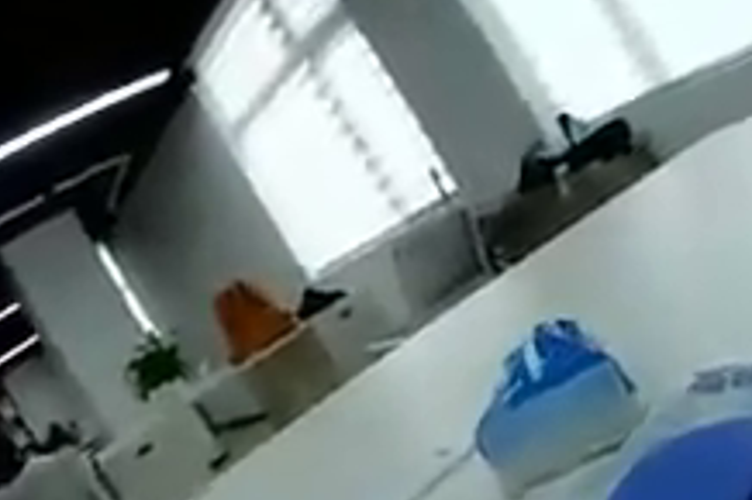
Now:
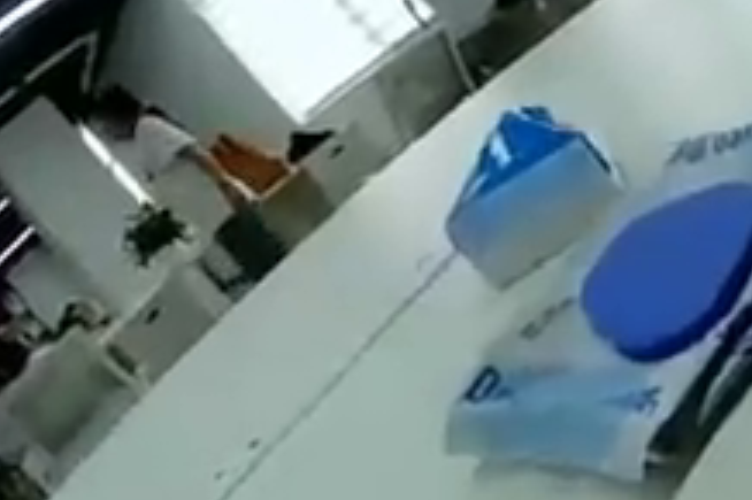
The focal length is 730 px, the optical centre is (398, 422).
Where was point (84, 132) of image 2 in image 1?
[103, 252]
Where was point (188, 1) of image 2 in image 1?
[224, 140]
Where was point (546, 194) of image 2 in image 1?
[572, 411]
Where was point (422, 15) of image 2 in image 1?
[445, 188]
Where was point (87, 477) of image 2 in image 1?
out of view
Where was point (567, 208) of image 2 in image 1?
[589, 425]
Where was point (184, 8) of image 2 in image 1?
[219, 146]
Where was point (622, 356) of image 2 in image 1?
out of view
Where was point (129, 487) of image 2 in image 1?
out of view
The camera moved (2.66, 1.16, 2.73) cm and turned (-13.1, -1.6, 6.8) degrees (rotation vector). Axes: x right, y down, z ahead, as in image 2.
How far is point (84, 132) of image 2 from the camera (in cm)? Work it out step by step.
Match in image 1: (103, 252)
Lens distortion: too large to triangulate
Estimated depth ~ 450.1 cm
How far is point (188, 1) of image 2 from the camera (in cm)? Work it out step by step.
Match in image 1: (224, 140)
Lens distortion: too large to triangulate
Estimated depth ~ 393.9 cm
